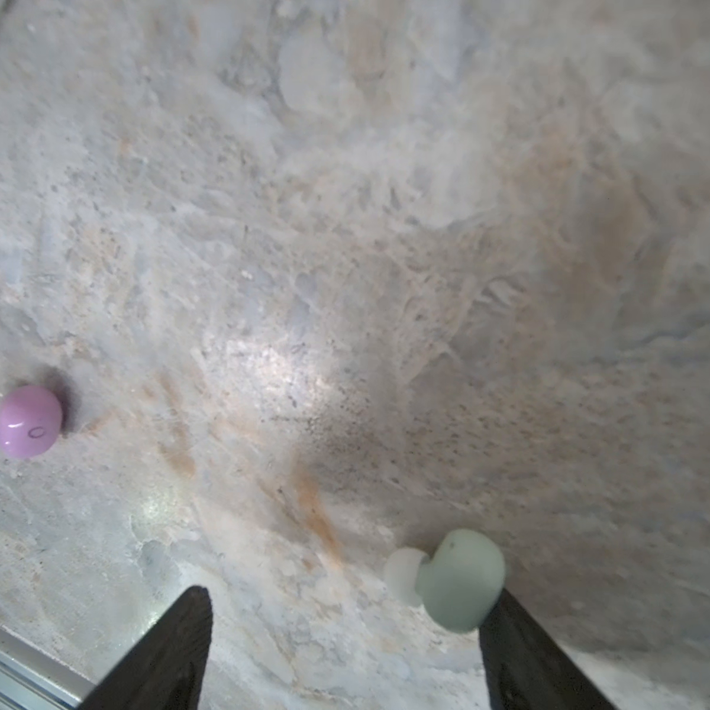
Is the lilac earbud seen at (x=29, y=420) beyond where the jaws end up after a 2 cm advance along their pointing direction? Yes
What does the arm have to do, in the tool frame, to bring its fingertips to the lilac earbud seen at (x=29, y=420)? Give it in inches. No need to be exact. Left by 3 in, up by 1 in and forward by 1 in
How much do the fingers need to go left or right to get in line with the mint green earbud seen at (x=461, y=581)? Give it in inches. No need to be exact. Right by 1 in
